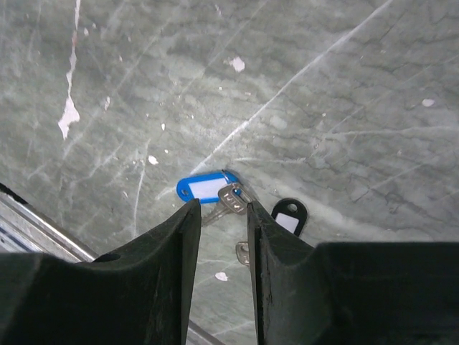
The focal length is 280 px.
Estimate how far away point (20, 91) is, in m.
0.234
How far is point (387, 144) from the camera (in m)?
0.147
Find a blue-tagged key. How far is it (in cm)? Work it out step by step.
Pixel: (203, 187)
Opposite edges: (205, 173), (210, 202)
Span in pixels = √((210 − 205)² + (202 − 173)²) = 29 px
Actual span ≈ 2.1 cm
Depth = focal length × actual span ÷ span in pixels = 280 × 2.1 ÷ 29 = 20.3 cm
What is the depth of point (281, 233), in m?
0.095
